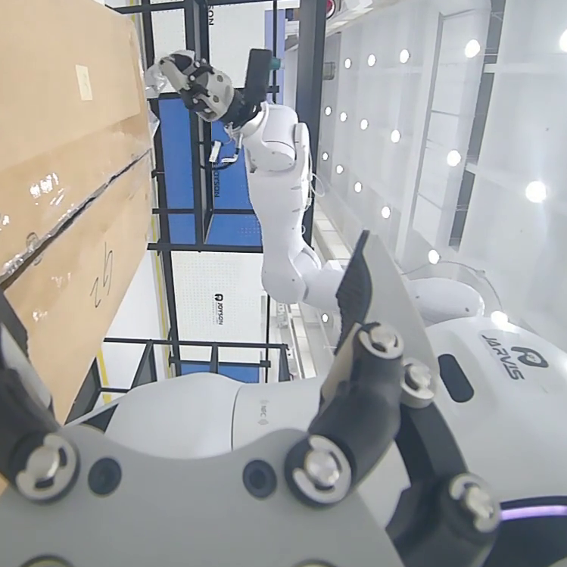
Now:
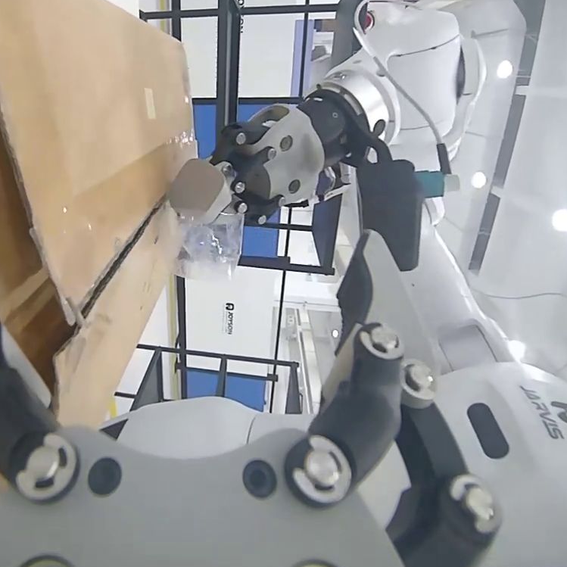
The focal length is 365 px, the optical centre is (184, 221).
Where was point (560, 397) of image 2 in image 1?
[522, 343]
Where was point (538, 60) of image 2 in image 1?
[504, 38]
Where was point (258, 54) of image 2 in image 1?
[229, 45]
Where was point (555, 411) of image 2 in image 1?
[515, 355]
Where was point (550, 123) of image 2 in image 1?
[519, 98]
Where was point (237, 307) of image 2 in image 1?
[226, 298]
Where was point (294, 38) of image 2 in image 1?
[265, 28]
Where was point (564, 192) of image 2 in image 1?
[537, 165]
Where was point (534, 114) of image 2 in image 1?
[504, 91]
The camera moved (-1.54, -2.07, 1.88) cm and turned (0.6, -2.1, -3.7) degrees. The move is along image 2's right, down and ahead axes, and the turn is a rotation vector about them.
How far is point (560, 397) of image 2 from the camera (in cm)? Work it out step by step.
Match in image 1: (522, 343)
Lens distortion: too large to triangulate
Estimated depth ≈ 34.6 cm
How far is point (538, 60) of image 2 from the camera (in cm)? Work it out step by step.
Match in image 1: (504, 38)
Lens distortion: too large to triangulate
Estimated depth ≈ 369.6 cm
